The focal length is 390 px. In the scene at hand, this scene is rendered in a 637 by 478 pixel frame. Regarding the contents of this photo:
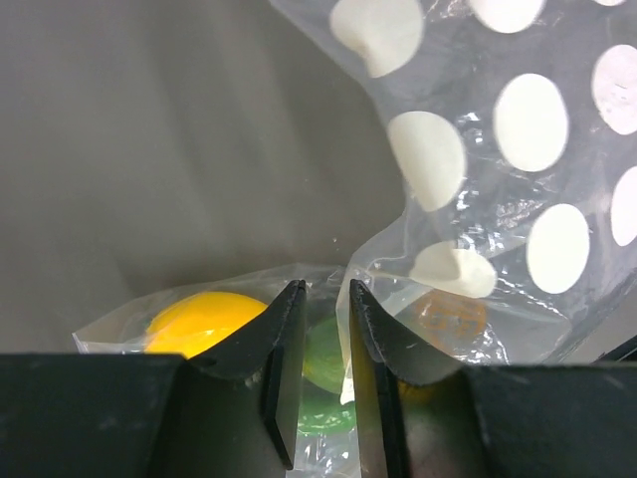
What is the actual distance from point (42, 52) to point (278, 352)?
0.206 meters

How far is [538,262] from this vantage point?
1.083ft

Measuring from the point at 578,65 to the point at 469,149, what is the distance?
0.119m

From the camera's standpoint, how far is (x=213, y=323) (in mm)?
193

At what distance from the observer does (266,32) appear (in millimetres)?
222

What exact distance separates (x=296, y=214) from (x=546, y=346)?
274mm

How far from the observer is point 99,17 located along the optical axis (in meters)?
0.195

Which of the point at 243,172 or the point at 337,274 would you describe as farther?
the point at 337,274

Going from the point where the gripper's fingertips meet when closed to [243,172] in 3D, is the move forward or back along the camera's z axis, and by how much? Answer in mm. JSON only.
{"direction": "forward", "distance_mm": 85}

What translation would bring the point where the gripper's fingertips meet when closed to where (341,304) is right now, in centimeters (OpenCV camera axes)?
(1.1, 2.2, 9.9)

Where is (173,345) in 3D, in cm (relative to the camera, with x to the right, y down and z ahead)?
(-7.3, 5.1, 18.8)

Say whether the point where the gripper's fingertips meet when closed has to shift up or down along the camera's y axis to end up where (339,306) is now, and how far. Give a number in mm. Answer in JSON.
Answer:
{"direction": "down", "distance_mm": 23}

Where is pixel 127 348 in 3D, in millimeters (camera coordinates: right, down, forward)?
(-96, 53, 189)

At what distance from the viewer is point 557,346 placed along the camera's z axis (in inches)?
14.20

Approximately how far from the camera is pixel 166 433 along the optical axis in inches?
1.24

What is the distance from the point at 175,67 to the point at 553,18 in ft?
0.900

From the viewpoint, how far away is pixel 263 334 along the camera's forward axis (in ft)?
0.305

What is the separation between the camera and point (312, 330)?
0.776 ft

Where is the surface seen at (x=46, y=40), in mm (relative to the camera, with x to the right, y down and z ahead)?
(-137, -99, 190)

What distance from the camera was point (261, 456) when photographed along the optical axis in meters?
0.067

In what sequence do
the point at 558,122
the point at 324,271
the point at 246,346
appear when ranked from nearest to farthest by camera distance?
the point at 246,346, the point at 324,271, the point at 558,122

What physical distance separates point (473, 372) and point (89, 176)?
0.750ft

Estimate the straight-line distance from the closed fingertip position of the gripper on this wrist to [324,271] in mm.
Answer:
112

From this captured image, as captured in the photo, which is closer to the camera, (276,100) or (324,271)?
(276,100)

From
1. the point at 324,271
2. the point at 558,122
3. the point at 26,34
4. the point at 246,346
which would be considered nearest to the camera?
the point at 246,346

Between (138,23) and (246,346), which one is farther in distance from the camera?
(138,23)

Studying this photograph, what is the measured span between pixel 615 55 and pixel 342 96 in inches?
9.39
